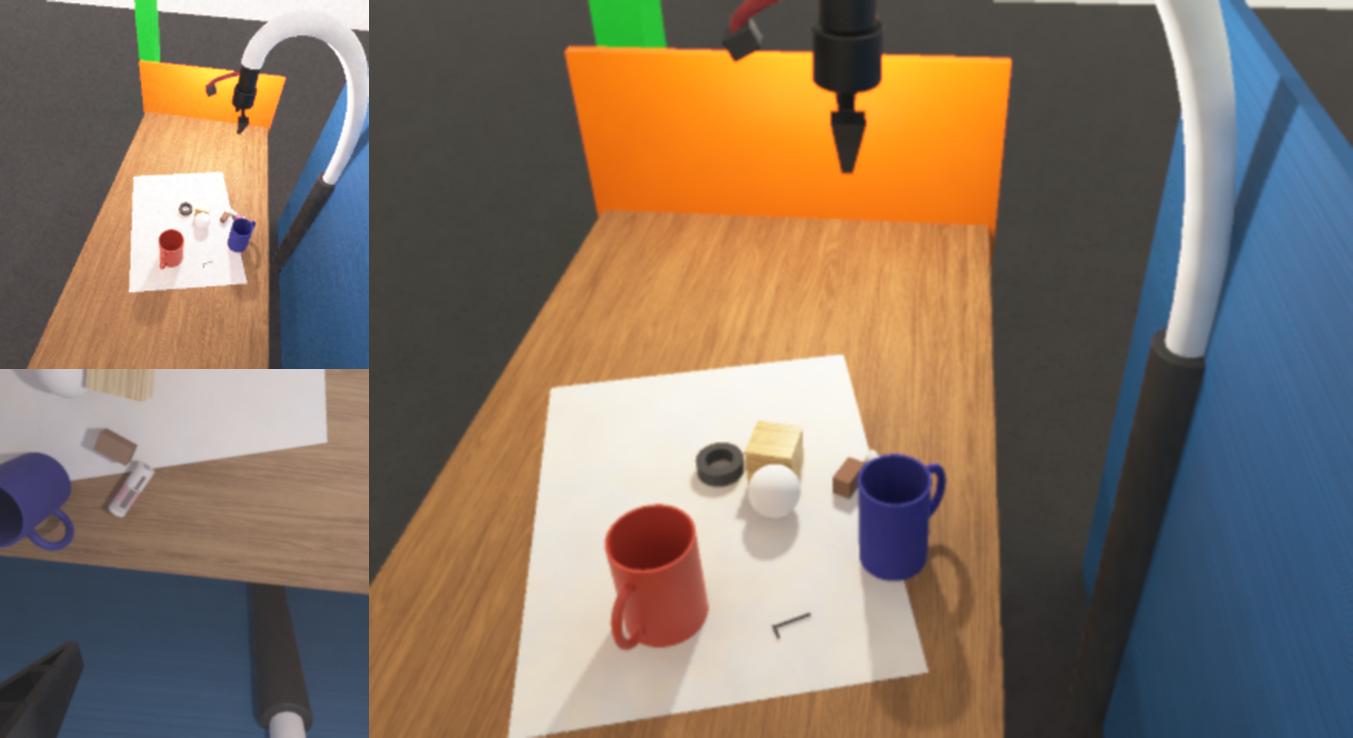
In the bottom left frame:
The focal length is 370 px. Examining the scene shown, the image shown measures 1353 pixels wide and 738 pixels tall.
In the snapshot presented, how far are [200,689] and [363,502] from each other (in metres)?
0.440

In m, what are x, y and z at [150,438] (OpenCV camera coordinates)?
(-0.039, -0.133, 0.440)

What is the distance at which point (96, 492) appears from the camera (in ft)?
1.575

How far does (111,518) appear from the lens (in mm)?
493

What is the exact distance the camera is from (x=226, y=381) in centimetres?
40.2

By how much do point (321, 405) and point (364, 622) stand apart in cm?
65.9

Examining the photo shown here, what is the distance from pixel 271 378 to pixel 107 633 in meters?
0.605

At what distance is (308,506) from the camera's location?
45.2cm

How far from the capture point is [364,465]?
420mm

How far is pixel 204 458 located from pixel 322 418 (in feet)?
0.464

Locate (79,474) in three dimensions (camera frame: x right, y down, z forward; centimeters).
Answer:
(-12.5, -9.4, 47.2)

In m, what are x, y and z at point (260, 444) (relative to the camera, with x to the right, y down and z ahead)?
(0.088, -0.127, 0.426)

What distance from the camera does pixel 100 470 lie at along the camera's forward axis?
1.529 ft

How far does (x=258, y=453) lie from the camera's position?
0.431 m

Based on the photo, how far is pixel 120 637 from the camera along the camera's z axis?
0.805 m

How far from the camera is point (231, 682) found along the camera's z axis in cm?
70.1
